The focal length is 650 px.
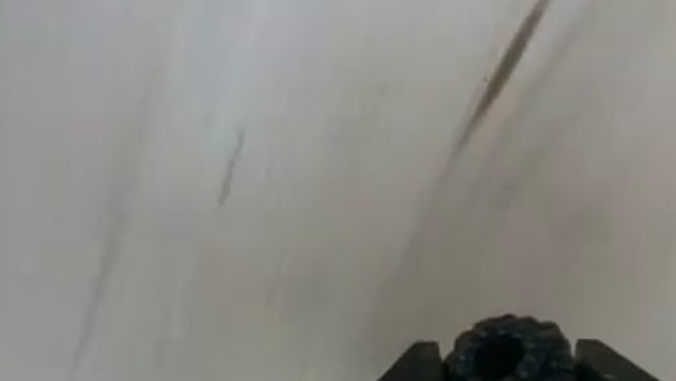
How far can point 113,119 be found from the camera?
11.7cm

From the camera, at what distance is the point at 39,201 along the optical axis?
11.9cm

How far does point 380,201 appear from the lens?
0.117 meters

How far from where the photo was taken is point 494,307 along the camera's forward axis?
118 mm

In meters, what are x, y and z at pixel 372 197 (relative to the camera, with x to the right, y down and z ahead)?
(0.006, 0.001, 0.117)

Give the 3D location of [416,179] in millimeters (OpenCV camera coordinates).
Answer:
(14, -2, 116)

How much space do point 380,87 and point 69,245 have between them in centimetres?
6.1

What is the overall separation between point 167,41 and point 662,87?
86 millimetres

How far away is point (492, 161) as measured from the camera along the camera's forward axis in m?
0.115

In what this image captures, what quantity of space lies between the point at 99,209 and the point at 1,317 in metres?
0.027

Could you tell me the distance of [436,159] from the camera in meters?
0.115

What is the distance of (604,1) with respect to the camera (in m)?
0.111

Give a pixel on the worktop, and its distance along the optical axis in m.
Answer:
(183, 129), 0.117 m

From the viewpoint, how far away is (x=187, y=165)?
11.7cm
